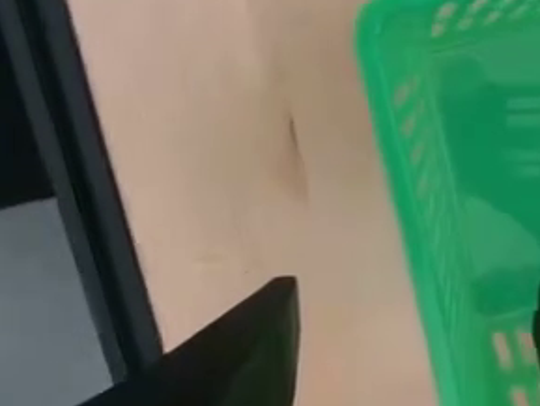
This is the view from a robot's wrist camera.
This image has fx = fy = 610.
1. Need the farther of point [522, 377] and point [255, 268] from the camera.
Point [255, 268] is the more distant one.
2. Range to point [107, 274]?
I'd estimate 20.5 cm.
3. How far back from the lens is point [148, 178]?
Maybe 19.3 cm.
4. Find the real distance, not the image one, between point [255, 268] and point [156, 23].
Just about 7.8 cm.
